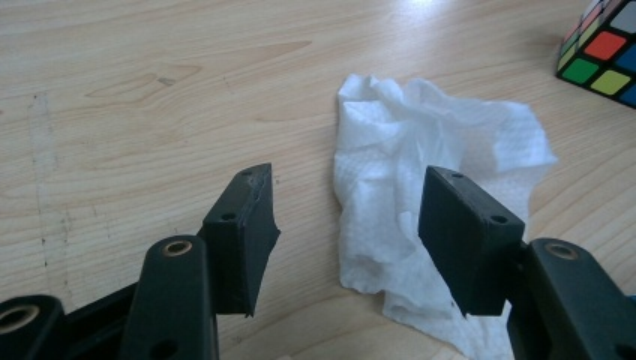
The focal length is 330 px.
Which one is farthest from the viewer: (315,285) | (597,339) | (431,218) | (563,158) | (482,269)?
(563,158)

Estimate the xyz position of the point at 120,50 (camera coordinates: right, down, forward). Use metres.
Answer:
(-0.118, -0.078, 0.194)

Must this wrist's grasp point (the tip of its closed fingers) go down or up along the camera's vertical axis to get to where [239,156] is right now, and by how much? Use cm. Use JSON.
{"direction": "up", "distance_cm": 1.9}

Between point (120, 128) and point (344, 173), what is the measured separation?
0.378 ft

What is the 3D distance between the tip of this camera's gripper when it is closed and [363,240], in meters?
0.032

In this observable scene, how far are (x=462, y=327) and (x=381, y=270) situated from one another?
1.50 inches

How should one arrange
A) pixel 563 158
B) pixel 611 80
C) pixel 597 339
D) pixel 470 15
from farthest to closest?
pixel 470 15, pixel 611 80, pixel 563 158, pixel 597 339

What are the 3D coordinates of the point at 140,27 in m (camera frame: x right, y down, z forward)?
(-0.114, -0.098, 0.206)

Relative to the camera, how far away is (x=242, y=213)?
7.6 centimetres

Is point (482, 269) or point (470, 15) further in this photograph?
point (470, 15)

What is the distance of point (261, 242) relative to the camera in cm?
9.0

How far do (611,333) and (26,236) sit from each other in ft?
0.601

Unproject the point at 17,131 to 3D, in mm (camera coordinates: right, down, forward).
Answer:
(-146, -24, 157)

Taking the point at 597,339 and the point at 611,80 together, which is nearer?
the point at 597,339

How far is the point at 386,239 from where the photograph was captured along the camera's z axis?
0.140 m

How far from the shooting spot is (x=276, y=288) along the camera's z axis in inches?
5.15

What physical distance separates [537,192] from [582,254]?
117 millimetres

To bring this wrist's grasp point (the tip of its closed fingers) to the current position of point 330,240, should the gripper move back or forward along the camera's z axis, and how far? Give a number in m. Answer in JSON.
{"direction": "forward", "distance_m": 0.030}

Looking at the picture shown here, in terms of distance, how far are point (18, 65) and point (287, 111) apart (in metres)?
0.151

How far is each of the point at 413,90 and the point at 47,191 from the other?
18.8cm

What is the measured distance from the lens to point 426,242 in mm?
103

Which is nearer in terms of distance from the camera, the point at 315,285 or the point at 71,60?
the point at 315,285

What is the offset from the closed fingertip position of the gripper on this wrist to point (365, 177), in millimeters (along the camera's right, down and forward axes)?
(12, -9, 39)

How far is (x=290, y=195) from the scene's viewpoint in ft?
0.503

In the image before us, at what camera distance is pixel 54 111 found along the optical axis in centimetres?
16.5

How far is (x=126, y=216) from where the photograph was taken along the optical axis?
0.460ft

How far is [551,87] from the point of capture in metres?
0.214
